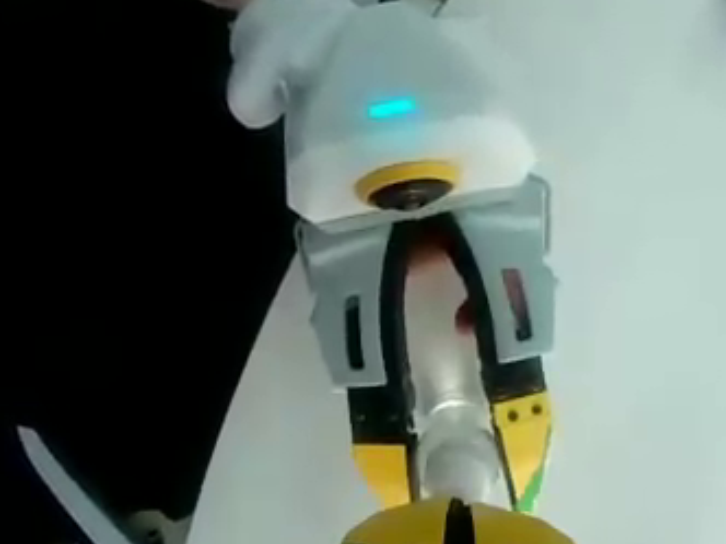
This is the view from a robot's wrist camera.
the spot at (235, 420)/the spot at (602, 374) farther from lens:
spot at (235, 420)
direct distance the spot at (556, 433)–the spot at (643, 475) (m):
0.06
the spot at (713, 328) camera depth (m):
0.20
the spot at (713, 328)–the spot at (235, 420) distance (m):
0.28
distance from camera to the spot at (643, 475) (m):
0.20
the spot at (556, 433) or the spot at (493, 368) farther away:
spot at (556, 433)
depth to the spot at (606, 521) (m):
0.20
